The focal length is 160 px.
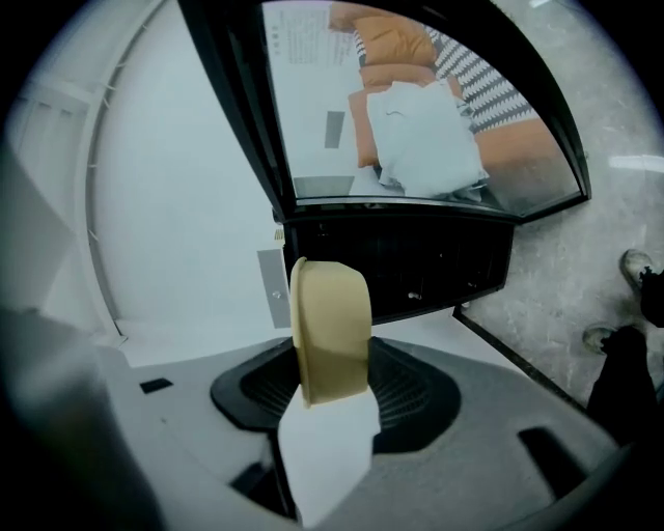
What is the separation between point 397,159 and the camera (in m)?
0.402

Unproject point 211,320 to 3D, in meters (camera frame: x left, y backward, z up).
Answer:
(0.737, -0.771, -0.349)

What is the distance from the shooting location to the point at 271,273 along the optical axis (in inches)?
15.20

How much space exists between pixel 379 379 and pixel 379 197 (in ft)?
1.123

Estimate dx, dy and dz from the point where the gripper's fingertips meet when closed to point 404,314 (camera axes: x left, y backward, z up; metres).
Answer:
(-0.248, -0.388, -0.124)

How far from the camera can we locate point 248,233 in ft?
2.299

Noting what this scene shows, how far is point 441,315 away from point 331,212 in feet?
3.317

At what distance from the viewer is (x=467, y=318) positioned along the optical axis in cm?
81.5

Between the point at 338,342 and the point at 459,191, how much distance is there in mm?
513

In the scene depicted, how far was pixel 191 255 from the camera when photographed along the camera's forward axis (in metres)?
0.677

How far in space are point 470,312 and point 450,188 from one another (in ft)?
3.015

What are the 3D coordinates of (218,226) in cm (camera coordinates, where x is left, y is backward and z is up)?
(57.5, -66.9, 18.3)

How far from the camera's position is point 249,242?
0.710m

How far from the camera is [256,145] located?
12.7cm

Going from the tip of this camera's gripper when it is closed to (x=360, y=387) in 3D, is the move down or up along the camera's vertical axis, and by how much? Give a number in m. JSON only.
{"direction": "down", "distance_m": 0.040}

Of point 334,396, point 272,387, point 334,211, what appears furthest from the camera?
point 334,211

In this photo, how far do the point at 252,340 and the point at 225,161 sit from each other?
0.993 meters

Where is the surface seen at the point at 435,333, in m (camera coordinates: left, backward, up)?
(-0.601, -0.787, -0.417)

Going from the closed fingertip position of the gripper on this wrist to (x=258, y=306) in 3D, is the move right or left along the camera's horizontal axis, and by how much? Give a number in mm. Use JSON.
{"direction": "left", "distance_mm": 399}

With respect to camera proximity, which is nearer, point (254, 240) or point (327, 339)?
point (327, 339)

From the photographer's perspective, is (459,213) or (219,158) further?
(219,158)

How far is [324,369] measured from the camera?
95 mm

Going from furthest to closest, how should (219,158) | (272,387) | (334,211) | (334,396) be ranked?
(219,158) → (334,211) → (334,396) → (272,387)

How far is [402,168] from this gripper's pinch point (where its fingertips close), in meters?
0.498

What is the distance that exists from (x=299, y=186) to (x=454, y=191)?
0.419 m

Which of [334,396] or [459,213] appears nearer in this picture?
[334,396]

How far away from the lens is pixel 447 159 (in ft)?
1.019
